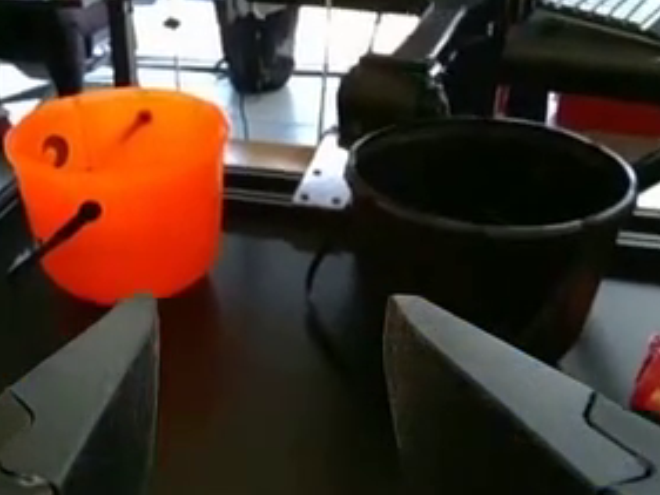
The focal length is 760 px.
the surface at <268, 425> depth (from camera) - 500 mm
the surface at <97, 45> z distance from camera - 2473 mm
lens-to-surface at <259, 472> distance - 468 mm
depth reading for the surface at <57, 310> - 592 mm
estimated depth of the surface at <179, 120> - 642 mm
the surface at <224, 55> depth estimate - 3050 mm
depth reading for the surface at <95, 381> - 76 mm
